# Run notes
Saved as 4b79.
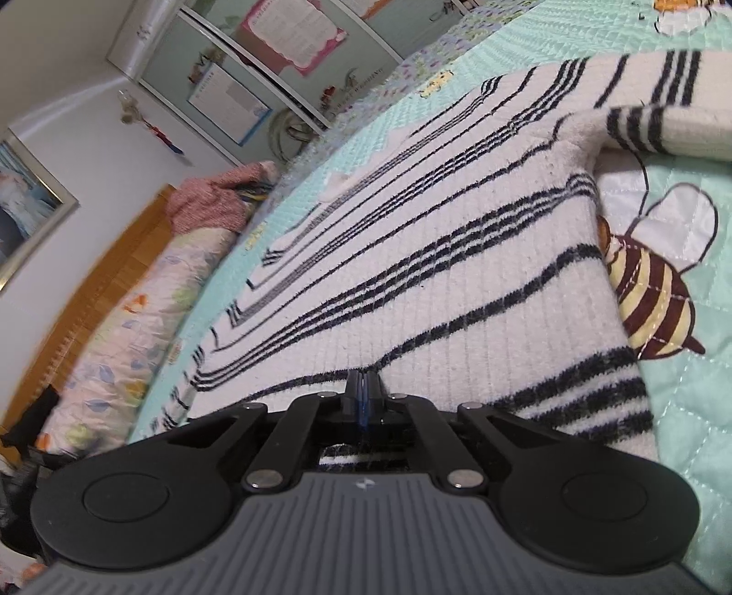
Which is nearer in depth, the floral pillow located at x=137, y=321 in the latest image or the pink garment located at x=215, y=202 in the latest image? The floral pillow.
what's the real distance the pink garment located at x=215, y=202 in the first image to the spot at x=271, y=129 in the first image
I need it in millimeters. 1250 millimeters.
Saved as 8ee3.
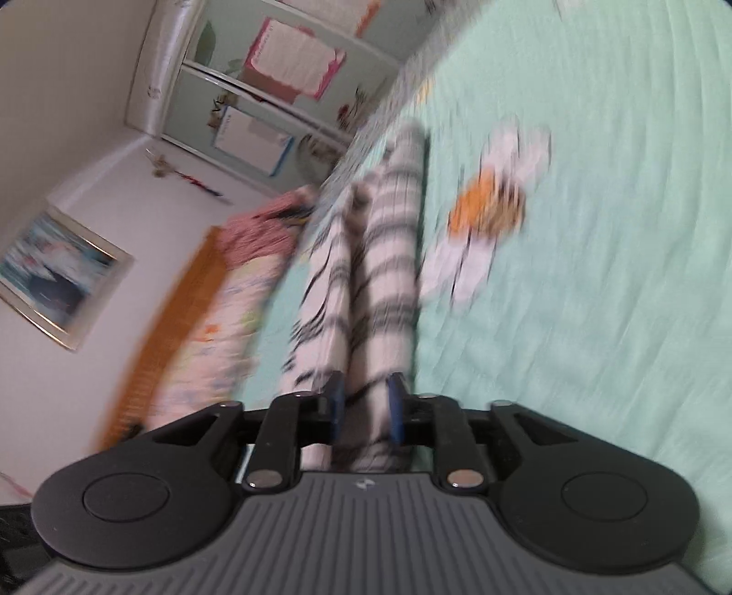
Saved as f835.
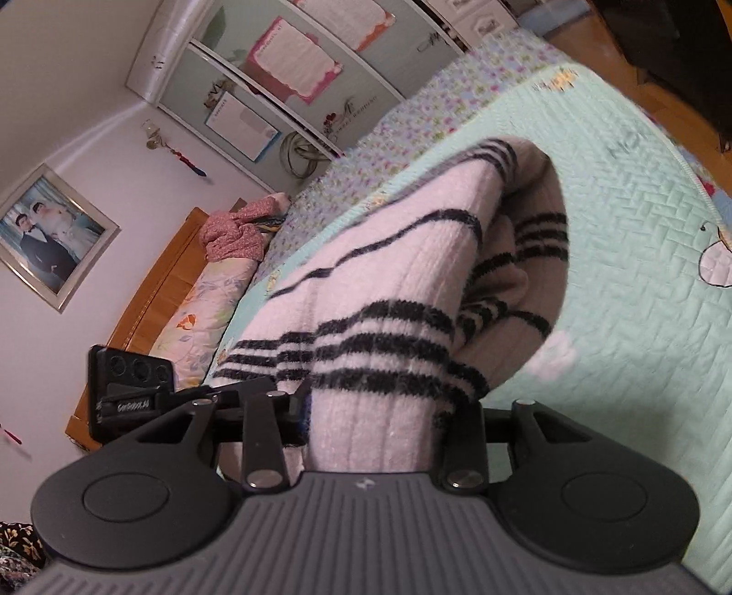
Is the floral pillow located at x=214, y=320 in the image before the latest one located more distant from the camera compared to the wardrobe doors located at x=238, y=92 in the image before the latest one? Nope.
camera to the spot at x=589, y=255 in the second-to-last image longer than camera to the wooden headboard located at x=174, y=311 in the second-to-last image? Nope.
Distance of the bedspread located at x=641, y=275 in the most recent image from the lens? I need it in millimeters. 248 millimeters.
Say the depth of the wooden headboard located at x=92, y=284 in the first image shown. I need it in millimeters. 1193 millimeters.
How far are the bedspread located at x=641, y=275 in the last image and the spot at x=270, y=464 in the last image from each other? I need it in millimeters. 339 millimeters.
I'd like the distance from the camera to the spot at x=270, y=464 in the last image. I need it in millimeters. 61 millimeters.
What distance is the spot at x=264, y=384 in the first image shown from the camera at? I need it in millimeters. 218 millimeters.
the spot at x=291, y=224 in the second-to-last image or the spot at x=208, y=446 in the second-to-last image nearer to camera The spot at x=208, y=446 in the second-to-last image.
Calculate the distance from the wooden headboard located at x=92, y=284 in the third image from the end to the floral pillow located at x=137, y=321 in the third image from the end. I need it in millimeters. 689 millimeters.
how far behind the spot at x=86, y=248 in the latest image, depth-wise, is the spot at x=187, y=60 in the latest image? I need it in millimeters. 295 millimeters.
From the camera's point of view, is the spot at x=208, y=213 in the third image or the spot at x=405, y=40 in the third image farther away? The spot at x=208, y=213 in the third image.
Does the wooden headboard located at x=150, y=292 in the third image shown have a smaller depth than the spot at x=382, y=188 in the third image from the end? Nope.
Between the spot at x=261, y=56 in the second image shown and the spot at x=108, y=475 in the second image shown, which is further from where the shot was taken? The spot at x=261, y=56 in the second image shown.
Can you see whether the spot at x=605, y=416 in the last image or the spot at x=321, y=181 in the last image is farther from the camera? The spot at x=321, y=181 in the last image.
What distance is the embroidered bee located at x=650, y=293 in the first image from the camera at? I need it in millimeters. 76 millimeters.
